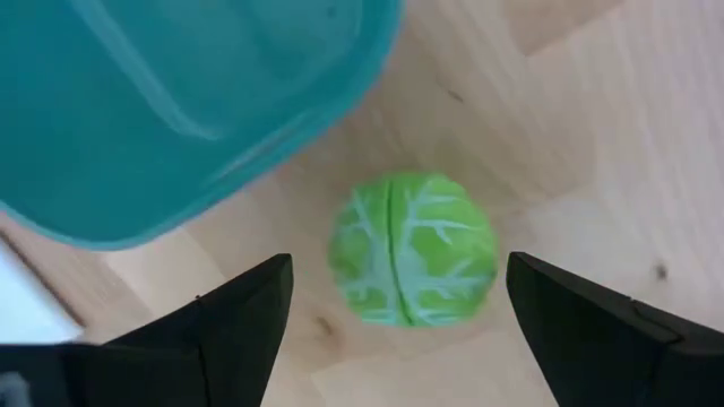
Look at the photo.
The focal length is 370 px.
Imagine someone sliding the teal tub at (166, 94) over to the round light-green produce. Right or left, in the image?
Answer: right
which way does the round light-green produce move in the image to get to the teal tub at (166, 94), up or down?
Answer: up
